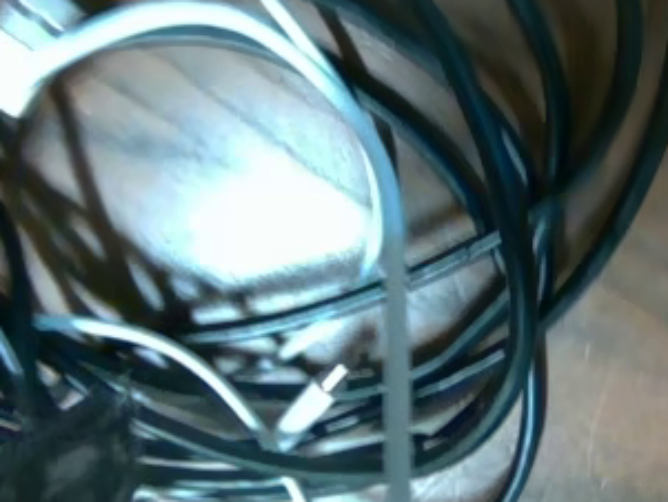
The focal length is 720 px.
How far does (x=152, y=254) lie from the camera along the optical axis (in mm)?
171

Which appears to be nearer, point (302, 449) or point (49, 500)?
point (49, 500)

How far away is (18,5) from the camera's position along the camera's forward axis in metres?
0.16

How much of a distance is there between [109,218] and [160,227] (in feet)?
0.04

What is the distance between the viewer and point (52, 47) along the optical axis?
0.15 meters

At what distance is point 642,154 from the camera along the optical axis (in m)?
0.14

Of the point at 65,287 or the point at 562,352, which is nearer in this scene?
the point at 562,352

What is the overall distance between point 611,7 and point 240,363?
0.11 meters

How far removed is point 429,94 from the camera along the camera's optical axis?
0.14 metres

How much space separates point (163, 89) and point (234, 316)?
53 mm

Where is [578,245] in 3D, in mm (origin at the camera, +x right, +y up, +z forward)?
(51, 1, 146)

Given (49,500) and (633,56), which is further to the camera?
(633,56)

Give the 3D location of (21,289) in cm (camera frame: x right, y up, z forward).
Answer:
(-7.0, -0.8, 17.8)

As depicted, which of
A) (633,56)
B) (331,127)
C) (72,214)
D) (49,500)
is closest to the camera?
(49,500)

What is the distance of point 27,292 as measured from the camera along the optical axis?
17.9 cm

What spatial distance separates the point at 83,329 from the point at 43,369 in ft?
0.04

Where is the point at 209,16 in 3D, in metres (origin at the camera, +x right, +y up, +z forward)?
(-0.025, 0.047, 0.147)

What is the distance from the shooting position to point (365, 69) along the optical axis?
14.7cm

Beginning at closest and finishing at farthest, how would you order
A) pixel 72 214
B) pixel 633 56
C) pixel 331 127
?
pixel 633 56
pixel 331 127
pixel 72 214

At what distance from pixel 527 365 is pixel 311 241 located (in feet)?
0.17

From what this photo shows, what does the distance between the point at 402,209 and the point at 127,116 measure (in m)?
0.06

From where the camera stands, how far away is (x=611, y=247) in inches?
5.59

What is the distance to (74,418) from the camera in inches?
3.30
